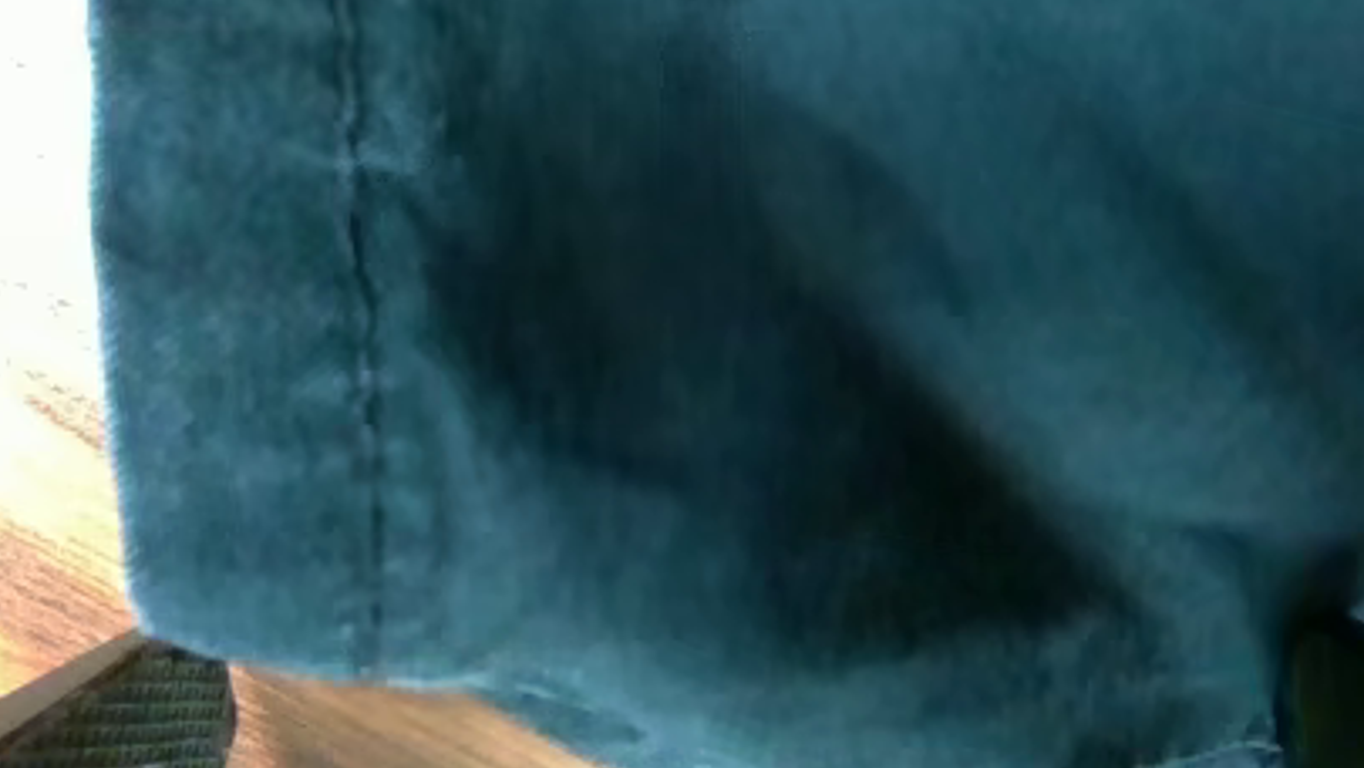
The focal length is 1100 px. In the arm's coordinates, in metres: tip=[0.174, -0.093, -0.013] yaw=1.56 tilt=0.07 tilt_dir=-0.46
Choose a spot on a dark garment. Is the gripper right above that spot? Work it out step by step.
Dark garment: pixel (971, 160)
Going straight down, the gripper lands at: (756, 665)
Gap right in the picture: about 0.016 m
Gap up in the picture: about 0.045 m
Picture right, in the arm's axes = (cos(yaw), sin(yaw)) = (cos(1.56), sin(1.56)) = (0.011, 1.000)
Picture up, in the arm's axes = (-sin(yaw), cos(yaw)) = (-1.000, 0.011)
Move = gap right * picture right + gap up * picture up = 0.016 * (0.011, 1.000) + 0.045 * (-1.000, 0.011) = (-0.045, 0.016) m
Target = tip + move = (0.174, -0.093) + (-0.045, 0.016) = (0.129, -0.077) m
Length of the move = sqrt((-0.045)^2 + 0.016^2) = 0.048 m
Lined up (within 0.02 m)? 0.048 >= 0.02, so no
